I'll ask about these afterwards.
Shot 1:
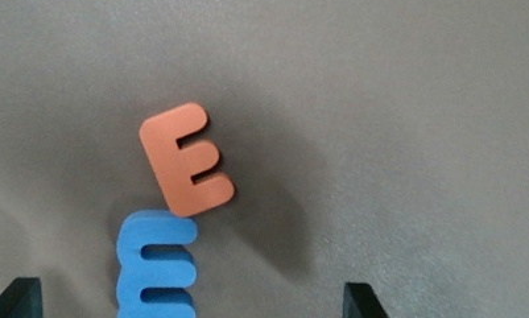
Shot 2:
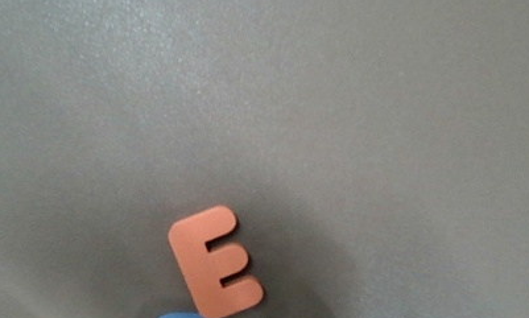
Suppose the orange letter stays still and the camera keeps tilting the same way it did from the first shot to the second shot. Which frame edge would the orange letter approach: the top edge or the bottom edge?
the bottom edge

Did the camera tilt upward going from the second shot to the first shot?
no

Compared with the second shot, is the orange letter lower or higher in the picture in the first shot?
higher

